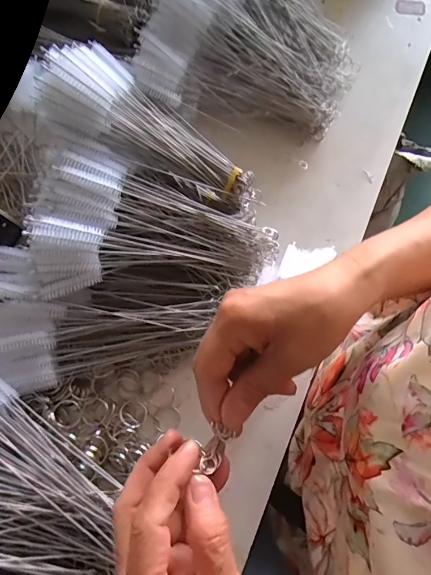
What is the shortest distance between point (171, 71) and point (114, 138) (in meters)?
0.112

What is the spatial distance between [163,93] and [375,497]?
1.269 ft

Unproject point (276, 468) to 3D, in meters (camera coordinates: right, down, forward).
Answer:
(0.054, 0.160, 0.351)

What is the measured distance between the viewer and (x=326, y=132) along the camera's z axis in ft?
1.480

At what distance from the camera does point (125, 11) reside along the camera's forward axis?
44.7 cm

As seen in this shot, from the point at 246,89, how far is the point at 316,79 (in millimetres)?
78

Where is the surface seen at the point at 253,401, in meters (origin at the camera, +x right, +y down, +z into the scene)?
(0.022, 0.067, 0.233)

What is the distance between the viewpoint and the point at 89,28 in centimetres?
46.3

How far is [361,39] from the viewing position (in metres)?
0.465

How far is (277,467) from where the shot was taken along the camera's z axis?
1.154 feet

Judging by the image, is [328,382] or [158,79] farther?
[158,79]

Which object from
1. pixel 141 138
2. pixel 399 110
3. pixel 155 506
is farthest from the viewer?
pixel 399 110

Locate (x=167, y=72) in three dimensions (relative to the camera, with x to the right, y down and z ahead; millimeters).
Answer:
(-49, -218, 402)

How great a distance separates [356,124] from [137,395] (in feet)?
1.257

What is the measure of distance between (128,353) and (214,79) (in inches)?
11.65

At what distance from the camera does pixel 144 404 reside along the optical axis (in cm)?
36.6

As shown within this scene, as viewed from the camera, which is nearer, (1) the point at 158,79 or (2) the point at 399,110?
(1) the point at 158,79

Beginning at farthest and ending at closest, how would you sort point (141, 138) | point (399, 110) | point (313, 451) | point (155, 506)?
point (399, 110), point (141, 138), point (313, 451), point (155, 506)

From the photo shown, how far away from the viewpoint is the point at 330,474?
297mm

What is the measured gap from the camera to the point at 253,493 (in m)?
0.346

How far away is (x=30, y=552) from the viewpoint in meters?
0.301

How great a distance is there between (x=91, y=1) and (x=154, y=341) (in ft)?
1.271

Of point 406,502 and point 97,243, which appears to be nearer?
point 406,502
